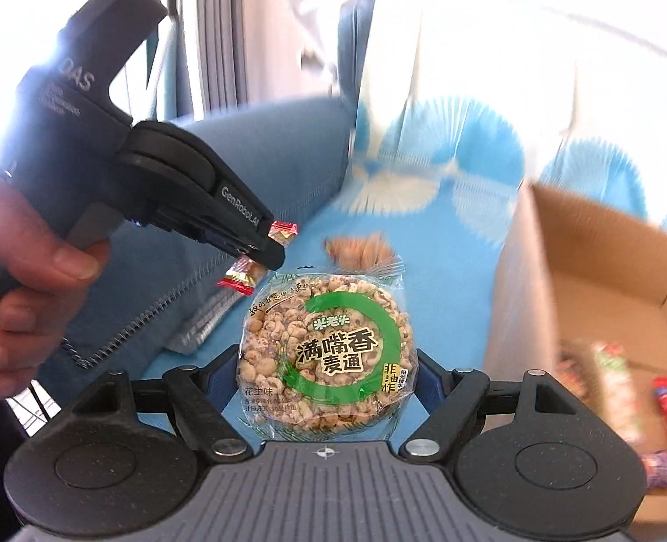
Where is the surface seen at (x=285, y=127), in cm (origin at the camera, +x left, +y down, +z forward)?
(6.7, -20.2, 42.6)

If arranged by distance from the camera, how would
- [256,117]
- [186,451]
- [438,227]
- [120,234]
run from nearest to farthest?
[186,451] → [120,234] → [256,117] → [438,227]

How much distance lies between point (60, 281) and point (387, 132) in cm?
59.0

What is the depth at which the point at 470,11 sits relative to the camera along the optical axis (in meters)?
0.442

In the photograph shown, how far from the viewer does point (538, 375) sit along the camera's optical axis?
82mm

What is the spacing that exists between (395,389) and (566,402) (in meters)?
0.059

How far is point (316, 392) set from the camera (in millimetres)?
108

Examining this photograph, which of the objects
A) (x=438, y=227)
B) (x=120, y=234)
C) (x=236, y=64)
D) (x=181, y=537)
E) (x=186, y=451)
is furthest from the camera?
(x=236, y=64)

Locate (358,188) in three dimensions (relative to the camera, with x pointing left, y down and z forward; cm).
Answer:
(-4.5, -14.8, 57.8)

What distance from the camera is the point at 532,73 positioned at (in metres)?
0.436

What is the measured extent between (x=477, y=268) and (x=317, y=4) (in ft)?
2.252

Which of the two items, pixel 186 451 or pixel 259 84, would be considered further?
pixel 259 84

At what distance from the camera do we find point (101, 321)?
0.690 feet

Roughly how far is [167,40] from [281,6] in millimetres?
391

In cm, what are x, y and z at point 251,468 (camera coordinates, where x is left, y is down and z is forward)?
(1.5, 3.6, 5.0)

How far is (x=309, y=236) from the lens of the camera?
0.471 meters

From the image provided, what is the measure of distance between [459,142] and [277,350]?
54.8 cm

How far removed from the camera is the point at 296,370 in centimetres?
11.3

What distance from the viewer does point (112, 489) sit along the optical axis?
0.121 ft

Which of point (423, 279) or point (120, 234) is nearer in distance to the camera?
point (120, 234)

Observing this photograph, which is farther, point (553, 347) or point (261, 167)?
point (261, 167)

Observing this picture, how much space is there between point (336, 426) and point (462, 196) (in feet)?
1.719

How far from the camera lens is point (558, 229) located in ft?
1.055
